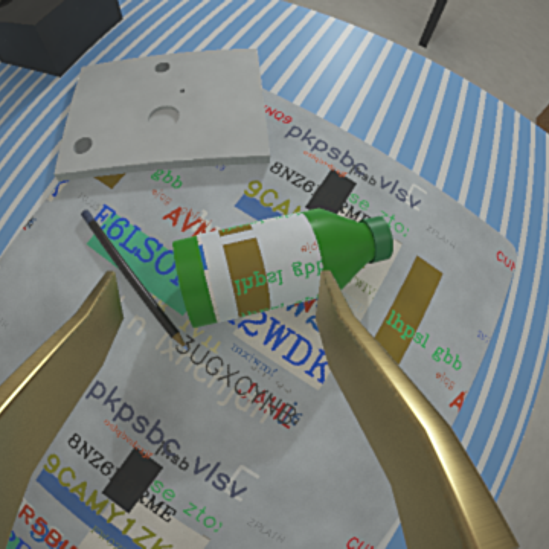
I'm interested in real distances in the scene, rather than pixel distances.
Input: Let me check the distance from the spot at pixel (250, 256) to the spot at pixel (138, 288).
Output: 3.6 inches
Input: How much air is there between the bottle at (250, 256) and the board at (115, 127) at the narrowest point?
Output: 2.5 inches
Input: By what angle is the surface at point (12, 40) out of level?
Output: 90°
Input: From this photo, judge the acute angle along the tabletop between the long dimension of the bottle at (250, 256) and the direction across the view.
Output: 15°
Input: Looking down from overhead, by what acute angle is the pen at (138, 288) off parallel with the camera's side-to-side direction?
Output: 48°
